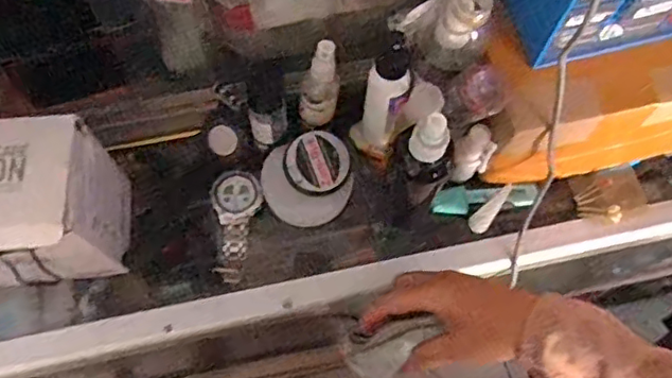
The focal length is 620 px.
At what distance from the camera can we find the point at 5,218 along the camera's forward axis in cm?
41.3

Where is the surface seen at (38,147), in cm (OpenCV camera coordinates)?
(-21.0, -3.0, 44.1)

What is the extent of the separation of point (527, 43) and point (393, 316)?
23.9cm

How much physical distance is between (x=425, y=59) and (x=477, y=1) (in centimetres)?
7.3

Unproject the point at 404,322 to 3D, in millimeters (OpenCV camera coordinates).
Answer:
(53, 104, 488)

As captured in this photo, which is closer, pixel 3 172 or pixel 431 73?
pixel 3 172

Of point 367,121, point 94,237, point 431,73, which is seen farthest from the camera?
point 367,121

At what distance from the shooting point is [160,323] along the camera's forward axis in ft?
1.796

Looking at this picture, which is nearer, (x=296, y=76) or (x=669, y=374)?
(x=669, y=374)

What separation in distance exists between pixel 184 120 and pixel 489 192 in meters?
0.299

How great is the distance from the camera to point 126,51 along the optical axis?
22.25 inches

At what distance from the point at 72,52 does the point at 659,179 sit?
1.911 feet

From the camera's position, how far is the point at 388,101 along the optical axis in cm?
55.0

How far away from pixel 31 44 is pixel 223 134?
18.0 centimetres

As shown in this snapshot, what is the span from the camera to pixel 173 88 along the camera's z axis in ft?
1.925

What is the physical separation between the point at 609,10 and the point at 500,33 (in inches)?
3.20

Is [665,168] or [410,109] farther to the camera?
[665,168]

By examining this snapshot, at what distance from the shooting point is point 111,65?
568 mm

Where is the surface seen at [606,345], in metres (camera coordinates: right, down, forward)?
(0.183, 0.106, 0.422)

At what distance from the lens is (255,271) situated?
74.7 cm

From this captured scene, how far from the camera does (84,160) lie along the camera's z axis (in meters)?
0.470

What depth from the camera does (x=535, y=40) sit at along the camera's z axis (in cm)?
48.0

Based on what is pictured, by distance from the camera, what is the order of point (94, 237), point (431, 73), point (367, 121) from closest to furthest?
point (94, 237) → point (431, 73) → point (367, 121)
